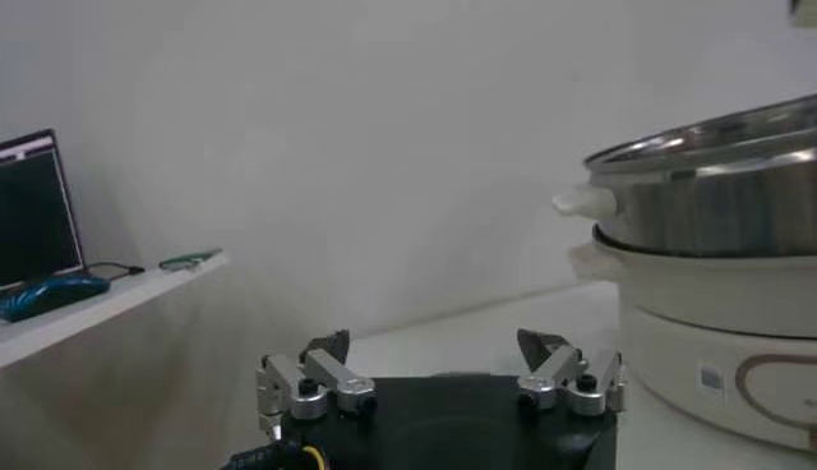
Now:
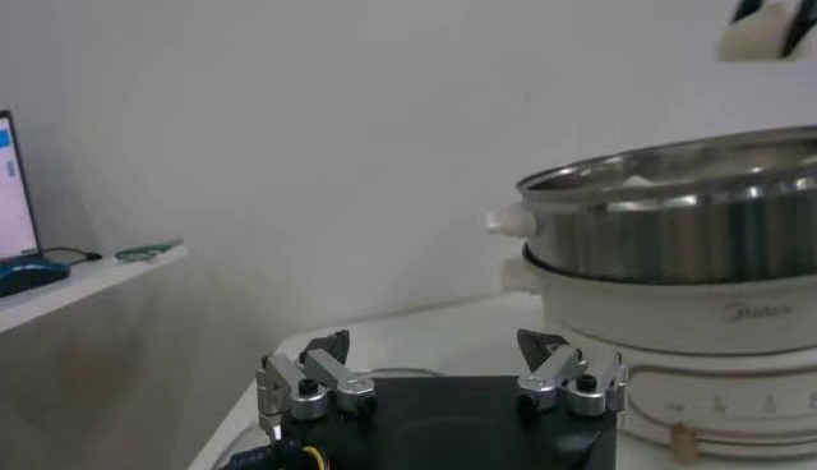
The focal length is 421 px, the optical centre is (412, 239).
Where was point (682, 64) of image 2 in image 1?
[745, 25]
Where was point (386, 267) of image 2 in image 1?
[430, 266]
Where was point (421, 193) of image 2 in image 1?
[464, 186]
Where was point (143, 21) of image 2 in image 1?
[173, 29]
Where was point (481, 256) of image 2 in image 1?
[531, 248]
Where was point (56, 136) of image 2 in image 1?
[95, 151]
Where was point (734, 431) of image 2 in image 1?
out of view
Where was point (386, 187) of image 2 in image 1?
[426, 181]
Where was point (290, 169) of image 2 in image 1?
[326, 169]
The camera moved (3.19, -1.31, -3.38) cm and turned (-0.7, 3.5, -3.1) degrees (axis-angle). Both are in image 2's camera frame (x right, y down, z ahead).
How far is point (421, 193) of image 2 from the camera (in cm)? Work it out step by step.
Same point in image 1: (464, 186)
Lens distortion: small
With the camera's turn undone = (464, 186) rotated by (0.7, -3.5, 3.1) degrees = (441, 183)
Parallax in x = 441 − 421 = 20 px
Pixels from centre = 441 − 412 = 29 px
Depth = (focal length × move right − pixels from centre × move ahead) / parallax = (421 × 3.19 − 29 × (-3.38)) / 20 = (1342.99 − (-98.02)) / 20 = 1441.01 / 20 = 72.1 cm
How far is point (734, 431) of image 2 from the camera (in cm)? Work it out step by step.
Same point in image 1: out of view, so can't triangulate
Depth by eye ≈ 29.9 cm
